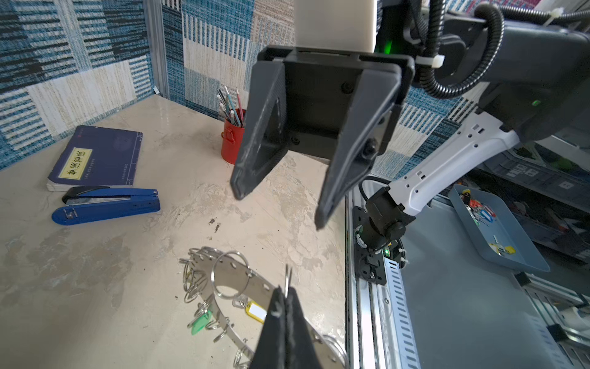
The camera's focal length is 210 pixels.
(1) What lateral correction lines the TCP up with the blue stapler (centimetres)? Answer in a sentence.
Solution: It's 32.7 centimeters left.
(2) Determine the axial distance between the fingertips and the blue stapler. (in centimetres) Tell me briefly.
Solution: About 25.7 centimeters.
